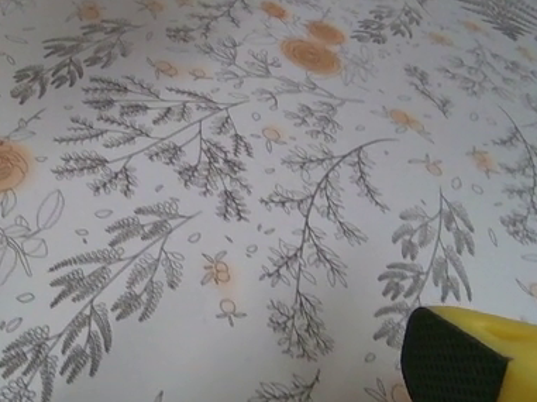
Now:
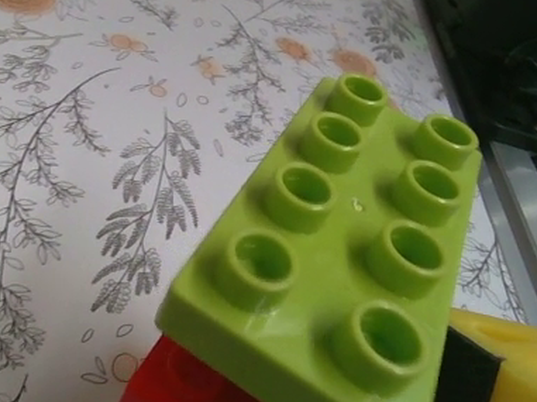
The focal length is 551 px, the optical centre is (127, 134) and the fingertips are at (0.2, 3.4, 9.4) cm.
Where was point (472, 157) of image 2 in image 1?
out of view
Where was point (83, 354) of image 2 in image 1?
[366, 372]
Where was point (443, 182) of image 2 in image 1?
out of view
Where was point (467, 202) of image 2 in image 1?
out of view
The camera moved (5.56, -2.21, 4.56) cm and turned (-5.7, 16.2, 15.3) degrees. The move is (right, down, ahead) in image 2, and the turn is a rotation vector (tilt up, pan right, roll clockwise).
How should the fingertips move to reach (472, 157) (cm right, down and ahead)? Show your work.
In image 1: out of view, so can't triangulate
Depth by eye ≈ 9.5 cm
Right of the camera = (x − centre x) × depth / focal length = (472 − 127) × 9.5 / 551 = 5.9 cm
Down from the camera = (y − centre y) × depth / focal length = (157 − 134) × 9.5 / 551 = 0.4 cm
From the fingertips = (right, down, depth) − fingertips = (5.9, 0.4, 9.5) − (0.2, 3.4, 9.4) = (5.7, -3.0, 0.1) cm
Would the fingertips close on that exact spot? no
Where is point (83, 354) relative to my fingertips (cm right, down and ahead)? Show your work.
In image 1: (366, 372)
Lens distortion: small
Without the rotation = (366, 372) rotated by (5.7, -16.2, -15.3) degrees = (234, 249)
Disparity in x = 234 − 83 = 151 px
Pixels from centre = 234 − 127 = 107 px
Depth = (focal length × move right − pixels from centre × move ahead) / disparity = (551 × 5.56 − 107 × 4.56) / 151 = (3063.56 − 487.92) / 151 = 2575.64 / 151 = 17.1 cm
Right of the camera = (x − centre x) × depth / focal length = (83 − 127) × 17.1 / 551 = -1.4 cm
Down from the camera = (y − centre y) × depth / focal length = (354 − 134) × 17.1 / 551 = 6.8 cm
From the fingertips = (right, down, depth) − fingertips = (-1.4, 6.8, 17.1) − (0.2, 3.4, 9.4) = (-1.6, 3.4, 7.7) cm
Would the fingertips close on that exact spot? no
